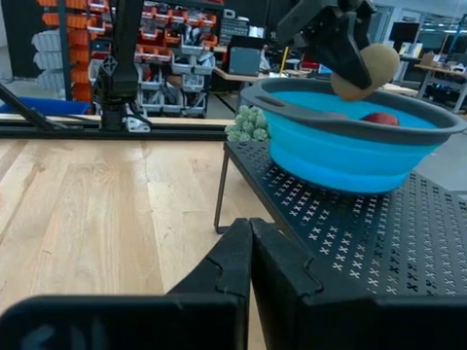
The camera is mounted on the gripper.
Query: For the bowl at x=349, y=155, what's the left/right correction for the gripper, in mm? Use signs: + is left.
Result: -99
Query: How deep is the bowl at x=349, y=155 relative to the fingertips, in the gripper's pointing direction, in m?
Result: 0.153
